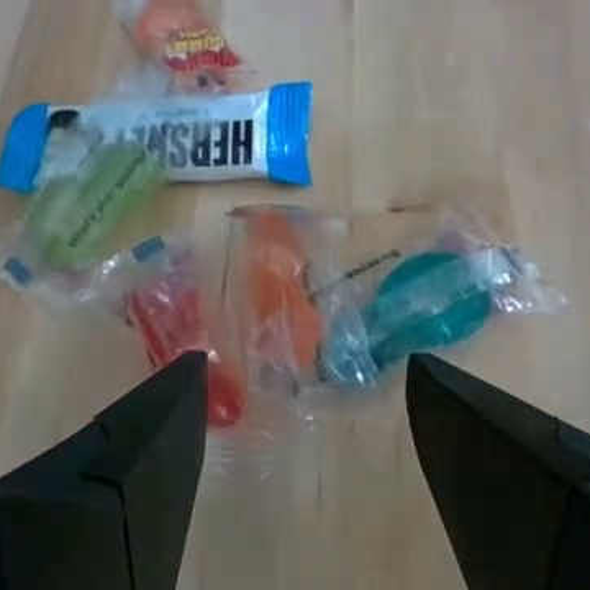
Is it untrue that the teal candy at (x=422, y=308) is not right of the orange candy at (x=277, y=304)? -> yes
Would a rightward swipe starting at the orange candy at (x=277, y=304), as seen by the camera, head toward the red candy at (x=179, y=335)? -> no
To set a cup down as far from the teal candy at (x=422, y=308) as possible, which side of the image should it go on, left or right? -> left
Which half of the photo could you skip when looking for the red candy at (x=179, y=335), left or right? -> right
